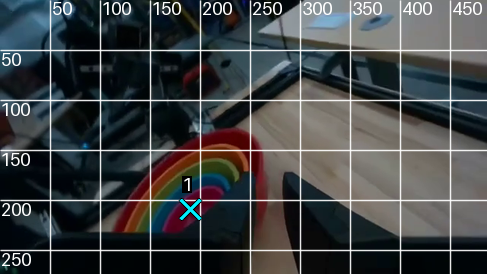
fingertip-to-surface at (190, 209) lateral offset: Left: 10.1 cm.
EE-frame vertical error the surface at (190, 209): Down: 19.6 cm.
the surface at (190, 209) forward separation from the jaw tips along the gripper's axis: 24.0 cm.
